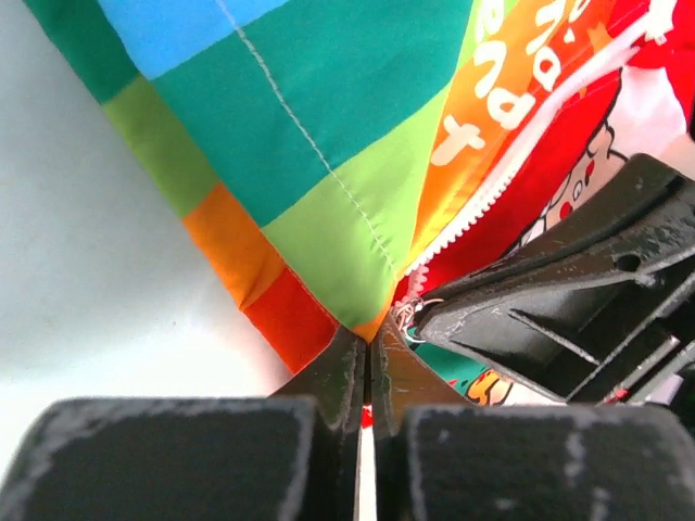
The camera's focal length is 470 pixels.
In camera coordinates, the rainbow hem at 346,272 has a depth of 124 mm.
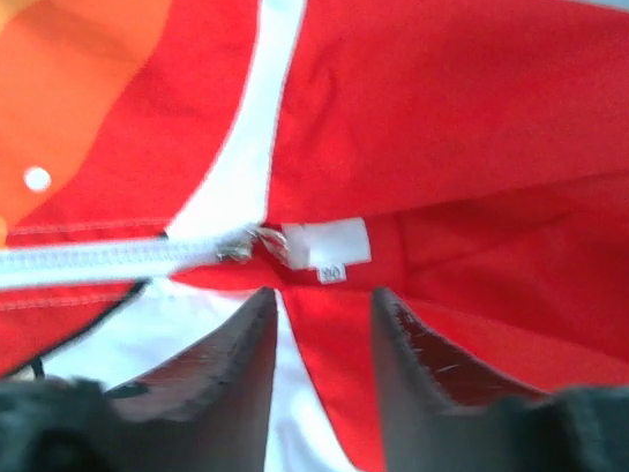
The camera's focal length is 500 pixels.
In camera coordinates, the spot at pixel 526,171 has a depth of 165 mm.
